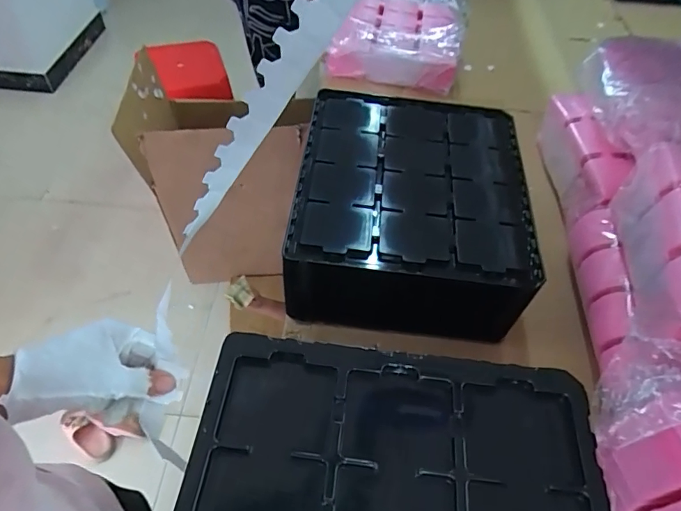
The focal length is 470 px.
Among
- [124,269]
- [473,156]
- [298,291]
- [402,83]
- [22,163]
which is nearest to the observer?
[298,291]

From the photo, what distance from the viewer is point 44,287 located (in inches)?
70.39

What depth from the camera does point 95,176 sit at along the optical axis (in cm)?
196.0

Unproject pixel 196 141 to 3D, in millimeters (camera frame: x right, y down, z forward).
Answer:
(-344, -271, 1117)

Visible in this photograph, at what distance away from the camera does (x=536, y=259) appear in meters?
0.639

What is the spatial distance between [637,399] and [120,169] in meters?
2.032

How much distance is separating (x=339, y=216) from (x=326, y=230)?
0.032 m

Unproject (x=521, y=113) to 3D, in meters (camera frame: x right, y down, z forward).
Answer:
(0.445, -0.349, 1.154)

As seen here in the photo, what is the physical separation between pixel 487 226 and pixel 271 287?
103.4cm

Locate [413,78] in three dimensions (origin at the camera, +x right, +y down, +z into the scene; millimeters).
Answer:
(174, -419, 1109)

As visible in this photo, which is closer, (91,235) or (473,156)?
(473,156)

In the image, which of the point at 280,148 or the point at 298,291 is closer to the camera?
the point at 298,291

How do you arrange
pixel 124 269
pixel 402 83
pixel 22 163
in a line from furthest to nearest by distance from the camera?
pixel 22 163 → pixel 124 269 → pixel 402 83

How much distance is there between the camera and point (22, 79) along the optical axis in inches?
83.80

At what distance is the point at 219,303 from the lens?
5.360ft

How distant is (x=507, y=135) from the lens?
0.788 m

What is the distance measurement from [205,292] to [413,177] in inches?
43.90

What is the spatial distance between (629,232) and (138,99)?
1.220 metres

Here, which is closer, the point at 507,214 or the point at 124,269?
the point at 507,214

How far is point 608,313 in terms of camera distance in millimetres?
667

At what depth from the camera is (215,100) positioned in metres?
1.563

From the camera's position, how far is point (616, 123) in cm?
76.0

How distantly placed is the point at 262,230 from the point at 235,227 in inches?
3.60
